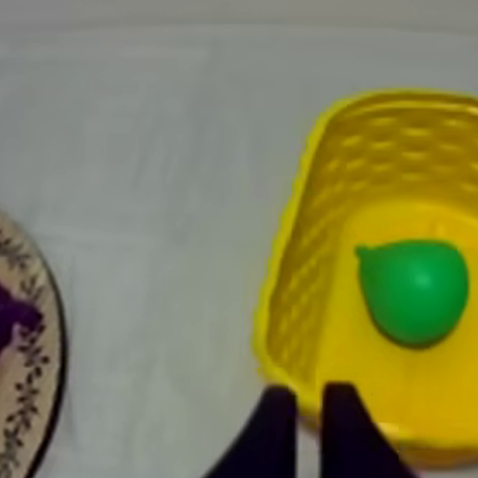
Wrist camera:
**With the camera turning rightward, would whatever is at the centre of the current view leave the shot later or earlier than the pear?
a) earlier b) later**
a

**Is a left pan the correct fix for the pear being off-centre?
a) yes b) no**
b

